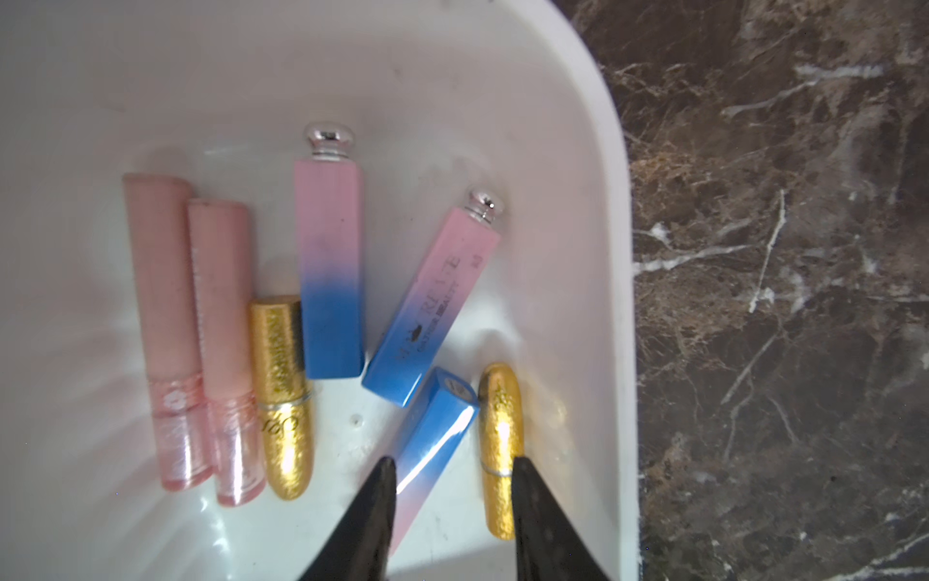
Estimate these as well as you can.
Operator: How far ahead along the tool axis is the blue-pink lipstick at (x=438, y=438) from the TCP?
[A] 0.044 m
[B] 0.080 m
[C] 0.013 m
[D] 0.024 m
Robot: [D]
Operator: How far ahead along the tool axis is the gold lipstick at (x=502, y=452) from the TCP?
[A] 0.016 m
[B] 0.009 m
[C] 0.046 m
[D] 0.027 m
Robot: [D]
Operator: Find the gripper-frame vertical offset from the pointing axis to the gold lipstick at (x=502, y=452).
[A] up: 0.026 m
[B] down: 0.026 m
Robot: [B]
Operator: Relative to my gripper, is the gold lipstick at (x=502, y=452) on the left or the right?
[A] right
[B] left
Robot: [A]
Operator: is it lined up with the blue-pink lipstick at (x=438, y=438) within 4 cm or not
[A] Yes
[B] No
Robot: [A]
